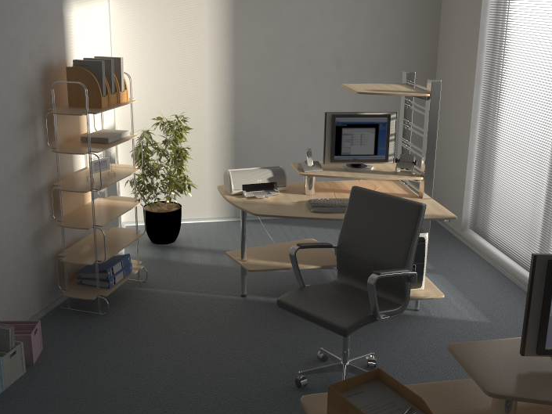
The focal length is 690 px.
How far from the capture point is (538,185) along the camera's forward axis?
5094 mm

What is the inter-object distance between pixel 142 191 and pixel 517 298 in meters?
3.08

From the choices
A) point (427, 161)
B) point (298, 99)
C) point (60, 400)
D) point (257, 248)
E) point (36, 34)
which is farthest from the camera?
point (298, 99)

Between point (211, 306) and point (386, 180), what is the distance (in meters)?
1.66

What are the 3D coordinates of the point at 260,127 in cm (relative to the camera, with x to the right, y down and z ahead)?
(-15, -74, 644)

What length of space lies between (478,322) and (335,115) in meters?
1.72

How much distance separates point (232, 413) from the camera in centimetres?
367

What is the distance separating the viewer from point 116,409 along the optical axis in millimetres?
3695

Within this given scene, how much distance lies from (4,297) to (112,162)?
4.92ft

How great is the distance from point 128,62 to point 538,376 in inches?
183

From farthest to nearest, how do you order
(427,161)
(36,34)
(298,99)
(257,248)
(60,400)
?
(298,99) > (257,248) > (427,161) > (36,34) > (60,400)

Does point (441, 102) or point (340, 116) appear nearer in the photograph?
point (340, 116)

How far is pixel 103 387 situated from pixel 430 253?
3.09m

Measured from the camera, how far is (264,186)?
501 centimetres

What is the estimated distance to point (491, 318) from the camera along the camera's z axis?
4.76 m

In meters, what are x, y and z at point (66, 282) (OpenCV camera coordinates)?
(-1.46, 0.53, 4.87)

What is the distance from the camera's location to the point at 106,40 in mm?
5155

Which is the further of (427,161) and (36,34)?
(427,161)

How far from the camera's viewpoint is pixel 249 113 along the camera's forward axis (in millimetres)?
6387

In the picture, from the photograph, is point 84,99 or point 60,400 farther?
point 84,99

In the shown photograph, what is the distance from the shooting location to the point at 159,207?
5.83 m

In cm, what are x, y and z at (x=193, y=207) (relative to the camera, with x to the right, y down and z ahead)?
(-78, 0, 656)

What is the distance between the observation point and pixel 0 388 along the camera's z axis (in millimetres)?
3822
